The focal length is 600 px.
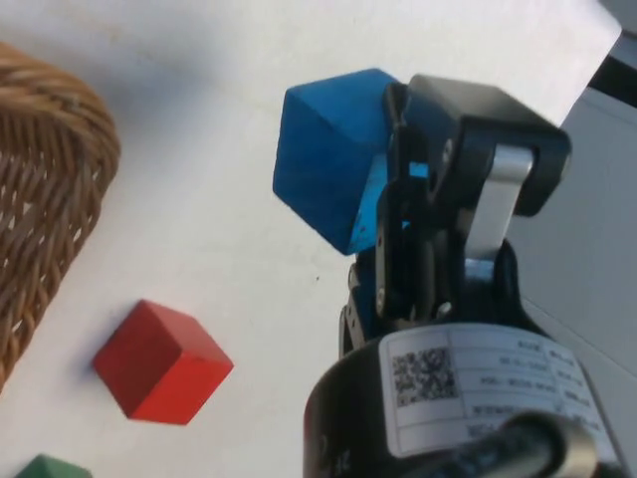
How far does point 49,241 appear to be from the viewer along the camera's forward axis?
0.222 meters

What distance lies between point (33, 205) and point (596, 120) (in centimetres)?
119.9

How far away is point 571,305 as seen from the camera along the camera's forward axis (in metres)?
1.229

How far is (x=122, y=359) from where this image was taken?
0.346 m

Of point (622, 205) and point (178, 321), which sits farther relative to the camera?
point (622, 205)

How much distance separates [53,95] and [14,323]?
0.094 metres

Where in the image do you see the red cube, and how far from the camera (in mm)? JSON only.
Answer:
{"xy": [160, 363], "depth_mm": 333}

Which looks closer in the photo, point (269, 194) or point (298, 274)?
point (269, 194)

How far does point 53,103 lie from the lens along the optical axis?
191mm

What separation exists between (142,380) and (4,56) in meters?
0.205

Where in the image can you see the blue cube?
(324,158)

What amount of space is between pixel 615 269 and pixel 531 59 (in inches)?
32.00

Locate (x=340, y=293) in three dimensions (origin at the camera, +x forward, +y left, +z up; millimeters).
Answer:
(501, -17, -36)

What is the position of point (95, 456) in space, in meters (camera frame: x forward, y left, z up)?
(0.412, 0.152, -0.140)

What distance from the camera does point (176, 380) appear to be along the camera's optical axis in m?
0.339

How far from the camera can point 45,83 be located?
0.186 m

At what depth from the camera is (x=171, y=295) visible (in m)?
0.371

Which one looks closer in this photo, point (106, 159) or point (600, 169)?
point (106, 159)

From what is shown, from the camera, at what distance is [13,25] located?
23.0cm
